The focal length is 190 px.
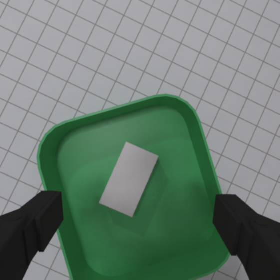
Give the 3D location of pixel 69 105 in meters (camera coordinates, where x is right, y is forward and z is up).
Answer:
(-0.077, 0.210, 0.038)

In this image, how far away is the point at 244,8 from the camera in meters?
0.221

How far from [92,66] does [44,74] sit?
53 mm

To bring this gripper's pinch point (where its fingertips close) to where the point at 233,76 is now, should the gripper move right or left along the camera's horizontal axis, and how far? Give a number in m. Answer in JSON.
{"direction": "right", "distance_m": 0.108}

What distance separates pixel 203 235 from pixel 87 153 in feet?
0.508

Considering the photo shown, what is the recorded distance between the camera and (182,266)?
0.191 m

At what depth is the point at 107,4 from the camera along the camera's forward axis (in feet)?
0.702

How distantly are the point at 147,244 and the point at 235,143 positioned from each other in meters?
0.148

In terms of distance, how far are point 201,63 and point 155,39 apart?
0.058 meters

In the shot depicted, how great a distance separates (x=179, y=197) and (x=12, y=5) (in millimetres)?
278

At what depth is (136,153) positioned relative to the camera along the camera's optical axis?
0.600ft

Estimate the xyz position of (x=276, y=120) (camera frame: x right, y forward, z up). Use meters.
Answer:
(0.156, 0.220, 0.023)

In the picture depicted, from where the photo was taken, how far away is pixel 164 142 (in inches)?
8.28

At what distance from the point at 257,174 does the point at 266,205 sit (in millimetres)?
36

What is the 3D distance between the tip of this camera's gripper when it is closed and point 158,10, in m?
0.214

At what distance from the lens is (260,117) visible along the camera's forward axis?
0.219m

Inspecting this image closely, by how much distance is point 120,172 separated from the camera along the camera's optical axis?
0.597ft

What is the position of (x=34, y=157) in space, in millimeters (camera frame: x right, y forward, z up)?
(-114, 207, -19)

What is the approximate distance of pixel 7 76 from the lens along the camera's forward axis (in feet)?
0.681

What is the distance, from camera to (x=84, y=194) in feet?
0.674

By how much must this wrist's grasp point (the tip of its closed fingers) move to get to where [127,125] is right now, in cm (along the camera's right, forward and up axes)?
(-1.3, 9.9, 5.5)
